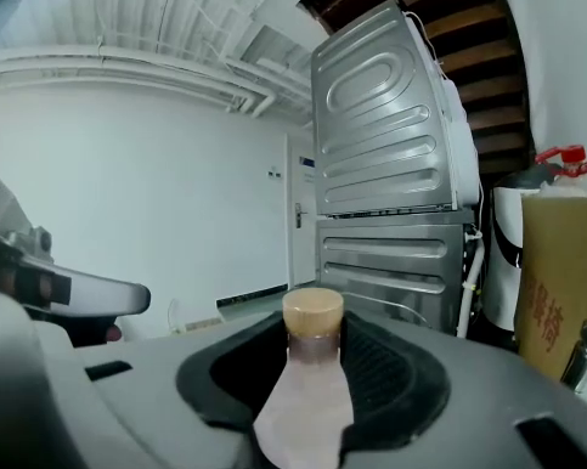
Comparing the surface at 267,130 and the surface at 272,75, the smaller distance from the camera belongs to the surface at 272,75.
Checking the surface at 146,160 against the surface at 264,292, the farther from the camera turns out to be the surface at 264,292.
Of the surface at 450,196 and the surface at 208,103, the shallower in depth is the surface at 450,196.
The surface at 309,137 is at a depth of 2.56 m.
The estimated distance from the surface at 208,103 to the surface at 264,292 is 2.27 m.
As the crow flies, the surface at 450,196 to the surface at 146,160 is 2.15 m.
